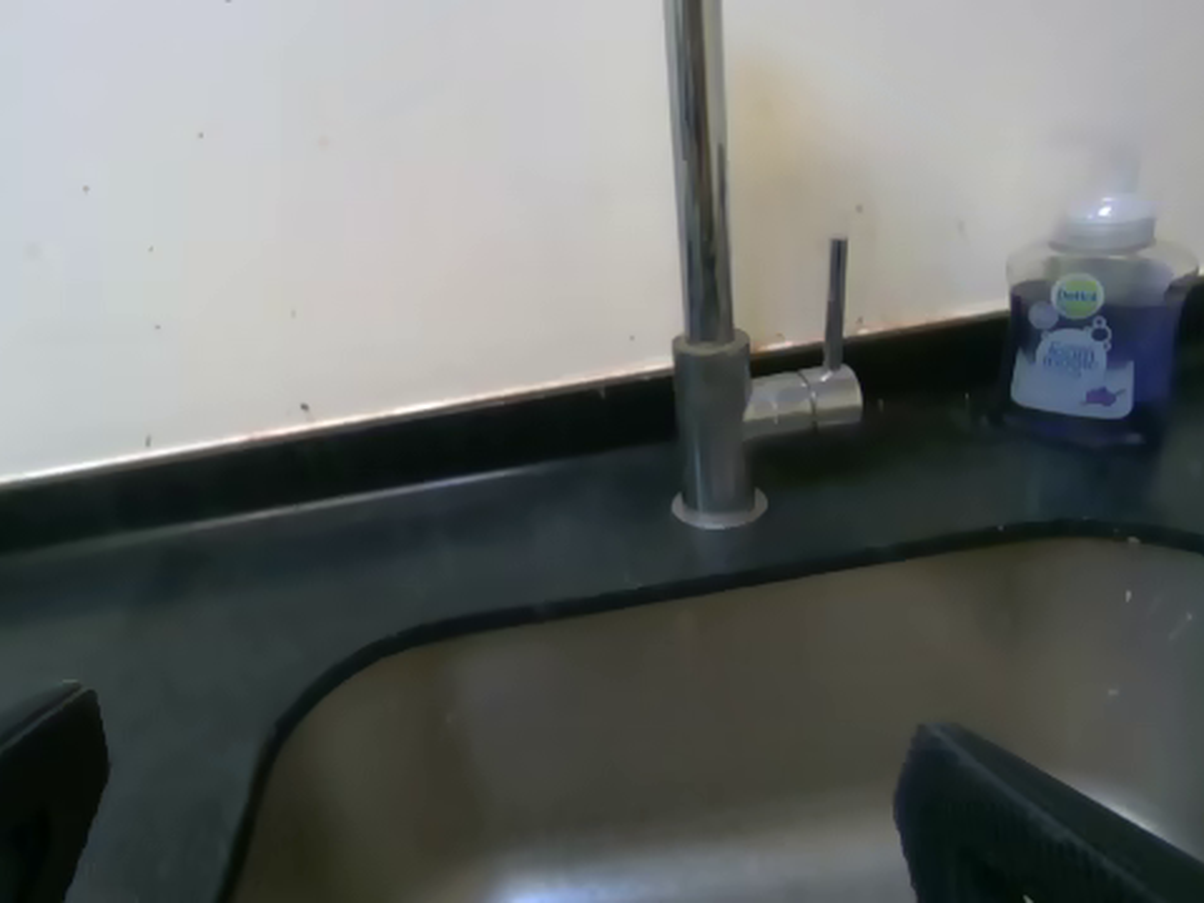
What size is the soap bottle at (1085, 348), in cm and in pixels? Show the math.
Real size ≈ 13.3 cm
Endpoints: (1067, 439), (1118, 193)
Size in pixels = √((1118 - 1067)² + (439 - 193)²) = 251 px
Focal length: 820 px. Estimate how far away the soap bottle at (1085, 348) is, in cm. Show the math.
Depth = focal length × real size / size in pixels = 820 × 13.3 / 251 = 43.5 cm
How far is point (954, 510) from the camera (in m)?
0.414
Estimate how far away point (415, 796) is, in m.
0.409
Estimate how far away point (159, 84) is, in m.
0.424
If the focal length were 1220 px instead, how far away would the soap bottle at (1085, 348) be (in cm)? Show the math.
Depth = focal length × real size / size in pixels = 1220 × 13.3 / 251 = 64.6 cm
